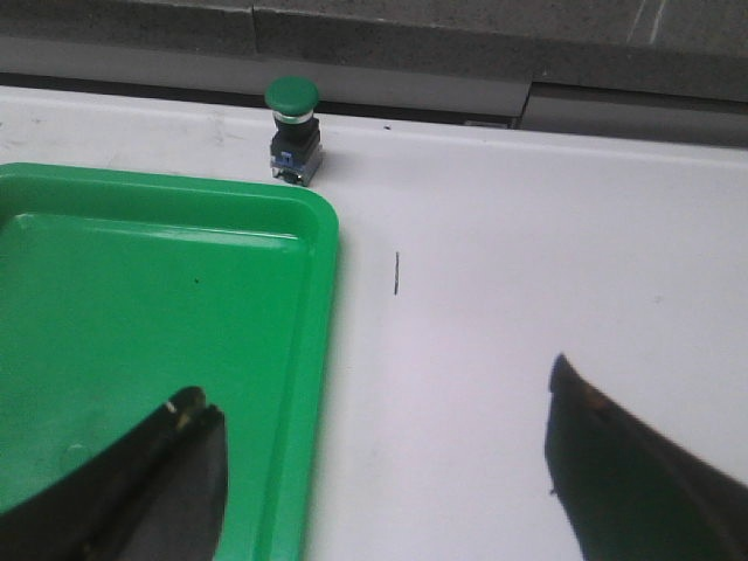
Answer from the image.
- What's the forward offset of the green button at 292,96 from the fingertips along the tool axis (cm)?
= 31.9
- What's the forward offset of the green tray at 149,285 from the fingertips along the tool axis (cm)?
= 25.9
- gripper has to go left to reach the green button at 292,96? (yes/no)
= yes
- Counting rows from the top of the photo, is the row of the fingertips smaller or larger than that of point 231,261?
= larger
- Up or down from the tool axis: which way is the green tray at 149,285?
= down
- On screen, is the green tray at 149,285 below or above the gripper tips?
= above
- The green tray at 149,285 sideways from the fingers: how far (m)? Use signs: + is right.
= -0.153
